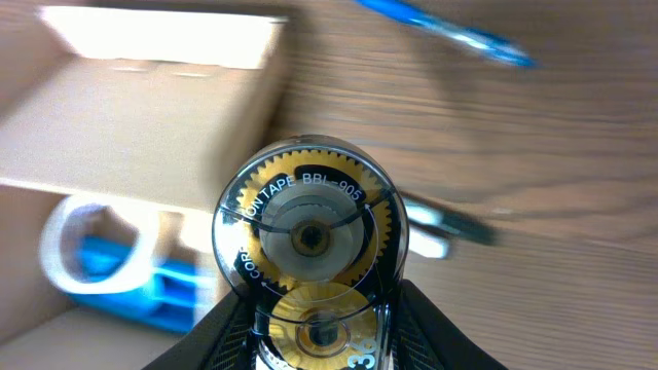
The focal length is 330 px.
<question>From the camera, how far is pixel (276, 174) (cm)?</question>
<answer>8.4cm</answer>
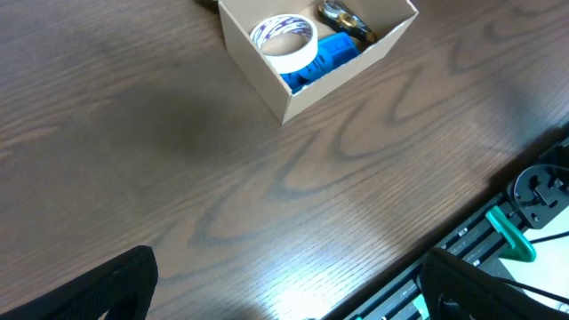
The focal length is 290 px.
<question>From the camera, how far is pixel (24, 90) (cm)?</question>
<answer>36.9cm</answer>
